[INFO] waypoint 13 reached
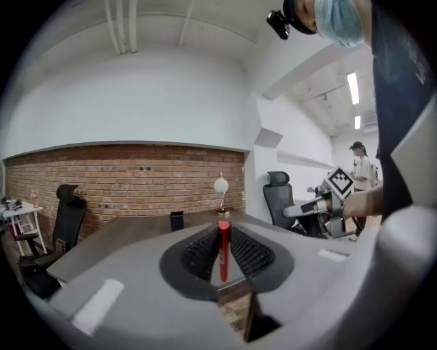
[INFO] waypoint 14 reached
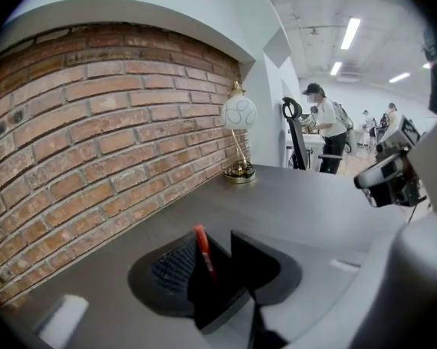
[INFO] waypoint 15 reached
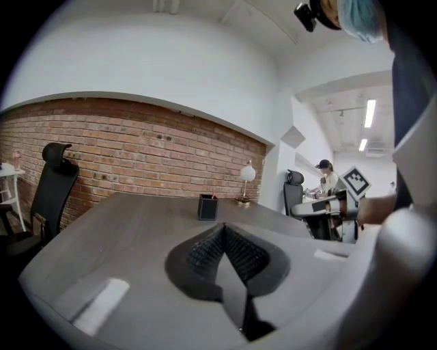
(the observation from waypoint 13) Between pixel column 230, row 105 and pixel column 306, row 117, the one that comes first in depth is pixel column 230, row 105.
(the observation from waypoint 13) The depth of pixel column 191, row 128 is 907 millimetres.
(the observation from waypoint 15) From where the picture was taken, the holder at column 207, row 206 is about 489 millimetres away.
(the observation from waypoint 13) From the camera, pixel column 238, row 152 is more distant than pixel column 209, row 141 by 285 millimetres.
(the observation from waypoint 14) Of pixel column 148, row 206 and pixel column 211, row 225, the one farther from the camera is pixel column 148, row 206.
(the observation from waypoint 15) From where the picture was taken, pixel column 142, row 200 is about 553 millimetres away.
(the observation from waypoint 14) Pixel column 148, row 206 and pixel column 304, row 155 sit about 963 millimetres from each other.
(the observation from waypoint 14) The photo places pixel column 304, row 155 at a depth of 720 millimetres.
